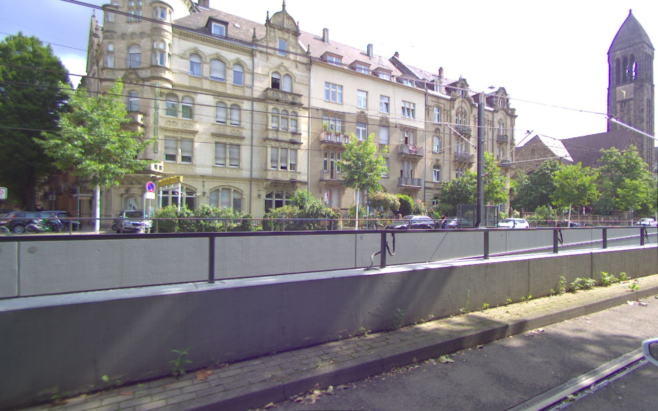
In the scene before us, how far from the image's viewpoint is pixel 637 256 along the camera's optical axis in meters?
7.82

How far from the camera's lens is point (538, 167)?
65098 mm

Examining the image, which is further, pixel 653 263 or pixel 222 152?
pixel 222 152

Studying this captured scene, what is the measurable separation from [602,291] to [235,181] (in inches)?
1087

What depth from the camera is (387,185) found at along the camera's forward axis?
3884 cm

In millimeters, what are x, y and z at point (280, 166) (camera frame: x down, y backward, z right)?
(-4327, -36635, -5559)

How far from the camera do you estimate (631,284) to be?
20.8 ft

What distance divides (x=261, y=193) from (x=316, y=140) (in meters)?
7.85

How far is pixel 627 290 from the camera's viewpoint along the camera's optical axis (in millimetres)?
6194

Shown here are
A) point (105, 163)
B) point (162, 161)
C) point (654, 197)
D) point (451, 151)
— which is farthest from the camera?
point (654, 197)

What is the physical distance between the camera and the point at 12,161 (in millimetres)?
30869

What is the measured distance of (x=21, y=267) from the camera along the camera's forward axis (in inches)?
324

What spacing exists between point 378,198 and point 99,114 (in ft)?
71.5

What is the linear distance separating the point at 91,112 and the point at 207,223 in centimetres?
938

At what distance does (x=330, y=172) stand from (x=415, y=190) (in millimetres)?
10494

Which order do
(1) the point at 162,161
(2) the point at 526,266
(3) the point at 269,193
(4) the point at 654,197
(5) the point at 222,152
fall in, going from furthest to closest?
(4) the point at 654,197 > (3) the point at 269,193 > (5) the point at 222,152 > (1) the point at 162,161 > (2) the point at 526,266

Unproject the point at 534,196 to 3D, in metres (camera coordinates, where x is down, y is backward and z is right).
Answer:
(-2.05, -62.59, 37.62)

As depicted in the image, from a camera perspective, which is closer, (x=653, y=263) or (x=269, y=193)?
(x=653, y=263)

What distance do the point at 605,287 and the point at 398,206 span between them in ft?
95.7

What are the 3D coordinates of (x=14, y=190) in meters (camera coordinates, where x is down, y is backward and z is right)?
(-2.91, -60.10, -56.48)

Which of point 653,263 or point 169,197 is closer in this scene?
point 653,263

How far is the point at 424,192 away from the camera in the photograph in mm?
41973

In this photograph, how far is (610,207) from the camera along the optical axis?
59.1 metres
